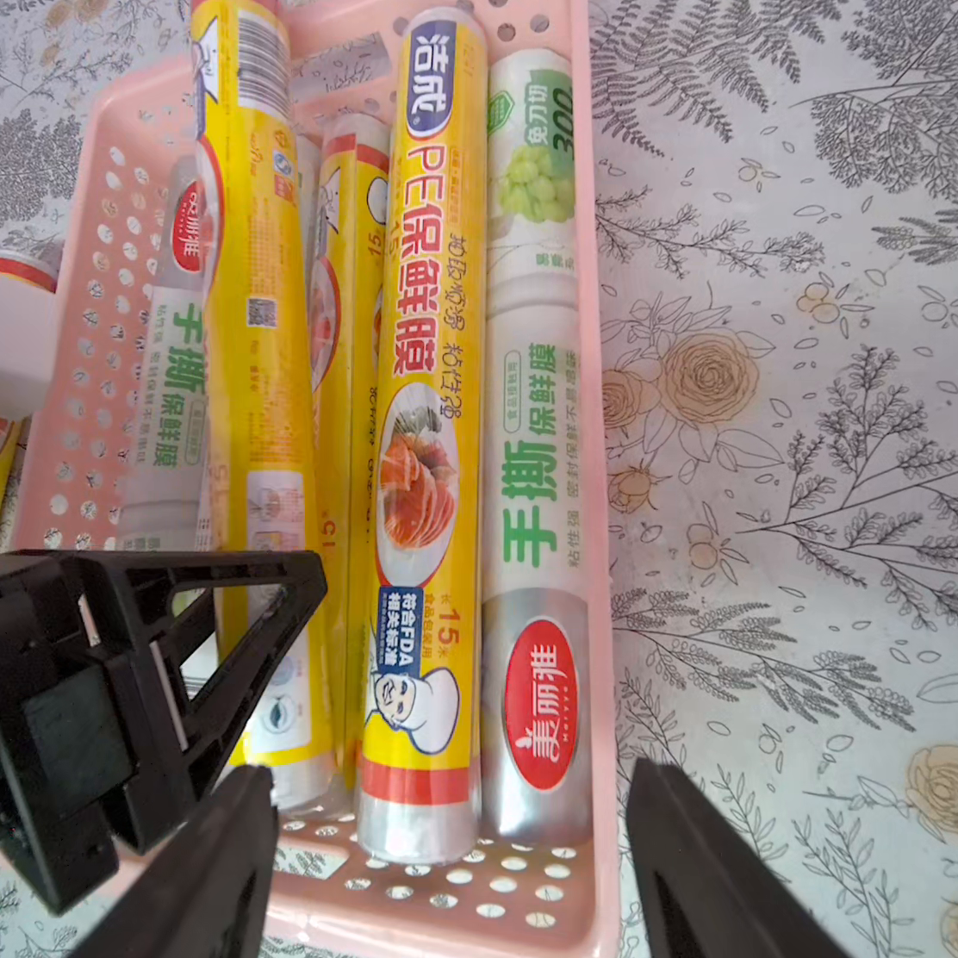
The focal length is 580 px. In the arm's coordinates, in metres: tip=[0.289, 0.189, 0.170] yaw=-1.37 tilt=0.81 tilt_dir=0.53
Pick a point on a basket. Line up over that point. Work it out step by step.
Basket: at (505, 920)
Going straight down, the gripper lands at: (554, 732)
Gap right in the picture ≈ -0.013 m
Gap up in the picture ≈ -0.046 m
Picture right, in the arm's axes = (cos(yaw), sin(yaw)) = (cos(-1.37), sin(-1.37)) = (0.199, -0.980)
Picture up, in the arm's axes = (-sin(yaw), cos(yaw)) = (0.980, 0.199)
Move = gap right * picture right + gap up * picture up = -0.013 * (0.199, -0.980) + (-0.046) * (0.980, 0.199) = (-0.048, 0.004) m
Target = tip + move = (0.289, 0.189) + (-0.048, 0.004) = (0.241, 0.193) m
Distance to move = sqrt((-0.048)^2 + 0.004^2) = 0.048 m
Lined up before the move (within 0.02 m)? 0.048 >= 0.02, so no
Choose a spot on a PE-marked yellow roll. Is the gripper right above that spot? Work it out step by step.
PE-marked yellow roll: at (419, 762)
Going straight down, the gripper lands at: (554, 732)
Gap right in the picture ≈ -0.039 m
Gap up in the picture ≈ -0.007 m
Picture right, in the arm's axes = (cos(yaw), sin(yaw)) = (cos(-1.37), sin(-1.37)) = (0.199, -0.980)
Picture up, in the arm's axes = (-sin(yaw), cos(yaw)) = (0.980, 0.199)
Move = gap right * picture right + gap up * picture up = -0.039 * (0.199, -0.980) + (-0.007) * (0.980, 0.199) = (-0.015, 0.037) m
Target = tip + move = (0.289, 0.189) + (-0.015, 0.037) = (0.274, 0.226) m
Distance to move = sqrt((-0.015)^2 + 0.037^2) = 0.040 m
Lined up (within 0.02 m)? 0.040 >= 0.02, so no
